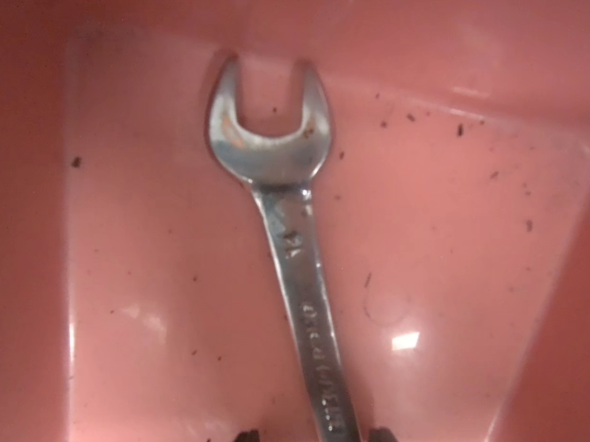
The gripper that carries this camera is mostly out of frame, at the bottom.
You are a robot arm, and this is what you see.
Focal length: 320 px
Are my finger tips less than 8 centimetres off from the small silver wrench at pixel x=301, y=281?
yep
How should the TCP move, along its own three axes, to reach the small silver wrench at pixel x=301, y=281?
0.5 centimetres to the left, 4.3 centimetres up, 1.0 centimetres forward
